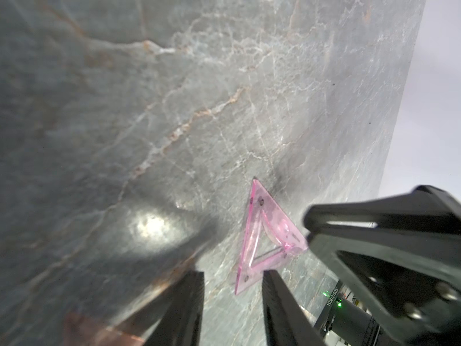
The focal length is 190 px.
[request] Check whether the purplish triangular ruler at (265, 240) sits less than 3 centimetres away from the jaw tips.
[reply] No.
